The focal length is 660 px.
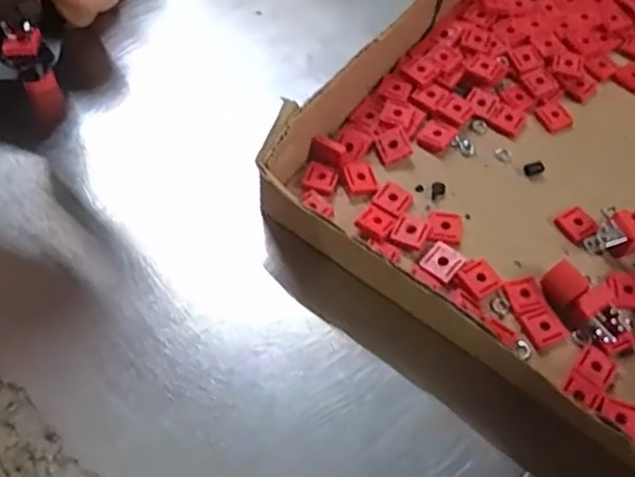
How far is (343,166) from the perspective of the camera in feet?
0.88

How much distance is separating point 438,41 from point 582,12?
3.05 inches

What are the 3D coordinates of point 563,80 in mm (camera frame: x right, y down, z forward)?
(112, -72, 299)

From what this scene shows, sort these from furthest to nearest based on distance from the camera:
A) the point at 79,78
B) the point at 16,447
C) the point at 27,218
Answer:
the point at 79,78, the point at 27,218, the point at 16,447

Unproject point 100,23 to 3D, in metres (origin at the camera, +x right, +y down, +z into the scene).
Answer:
(-0.103, -0.102, 0.313)

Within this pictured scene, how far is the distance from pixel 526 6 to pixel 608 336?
0.567 feet

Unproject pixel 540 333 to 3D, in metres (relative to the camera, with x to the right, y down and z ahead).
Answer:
(0.081, 0.034, 0.238)

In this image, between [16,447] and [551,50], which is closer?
[16,447]

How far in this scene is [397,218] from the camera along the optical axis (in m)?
0.26

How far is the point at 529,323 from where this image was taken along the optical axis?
241mm

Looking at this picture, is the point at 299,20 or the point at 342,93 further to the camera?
the point at 299,20

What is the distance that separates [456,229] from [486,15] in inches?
4.77

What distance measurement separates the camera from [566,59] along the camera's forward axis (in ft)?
0.98

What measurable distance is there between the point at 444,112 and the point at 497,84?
0.102 feet

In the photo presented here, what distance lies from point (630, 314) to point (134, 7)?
10.37 inches

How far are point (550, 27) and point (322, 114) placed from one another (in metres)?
0.13

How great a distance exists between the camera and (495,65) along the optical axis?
0.985ft

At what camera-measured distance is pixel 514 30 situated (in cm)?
31.2

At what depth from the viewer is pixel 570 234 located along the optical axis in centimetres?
26.2

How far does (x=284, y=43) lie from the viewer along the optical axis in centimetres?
33.2

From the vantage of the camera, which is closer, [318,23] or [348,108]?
[348,108]

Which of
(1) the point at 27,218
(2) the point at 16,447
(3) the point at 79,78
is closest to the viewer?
(2) the point at 16,447

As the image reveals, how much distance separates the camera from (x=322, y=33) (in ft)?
1.11
